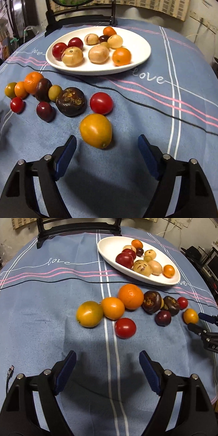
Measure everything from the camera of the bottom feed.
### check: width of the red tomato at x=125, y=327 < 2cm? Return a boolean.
False

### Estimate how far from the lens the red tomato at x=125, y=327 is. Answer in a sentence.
The camera is 14cm from the red tomato at x=125, y=327.

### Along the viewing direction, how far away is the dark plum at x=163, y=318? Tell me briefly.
Roughly 16cm from the viewpoint.

